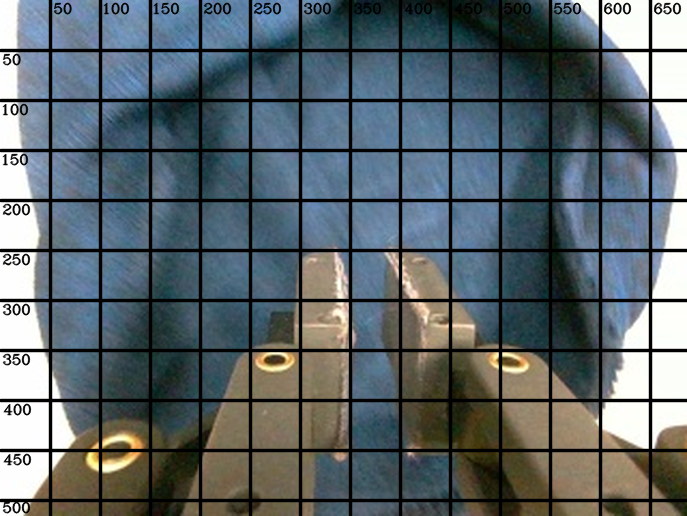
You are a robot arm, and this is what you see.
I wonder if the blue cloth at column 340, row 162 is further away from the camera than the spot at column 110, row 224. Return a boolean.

True

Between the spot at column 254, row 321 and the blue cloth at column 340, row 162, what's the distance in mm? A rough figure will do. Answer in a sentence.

I get 63 millimetres.

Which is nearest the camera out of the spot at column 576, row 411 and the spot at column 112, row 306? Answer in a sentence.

The spot at column 576, row 411 is closer to the camera.

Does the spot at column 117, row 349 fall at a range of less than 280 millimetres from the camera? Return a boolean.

True

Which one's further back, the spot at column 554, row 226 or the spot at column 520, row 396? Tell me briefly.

The spot at column 554, row 226, I'd say.

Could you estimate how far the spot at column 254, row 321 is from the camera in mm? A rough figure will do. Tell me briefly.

Looks like 151 millimetres.

